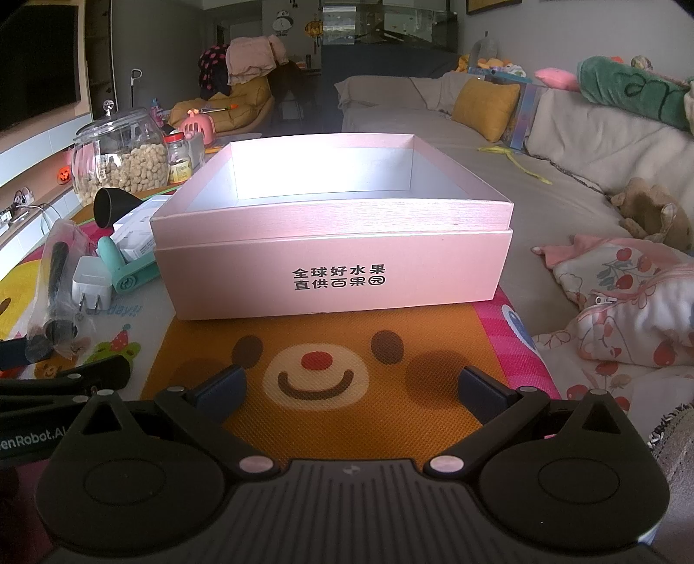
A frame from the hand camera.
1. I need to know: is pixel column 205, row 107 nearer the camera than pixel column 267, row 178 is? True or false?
False
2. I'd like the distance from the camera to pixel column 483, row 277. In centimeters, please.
18
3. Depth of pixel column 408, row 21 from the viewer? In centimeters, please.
178
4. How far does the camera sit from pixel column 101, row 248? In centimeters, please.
19
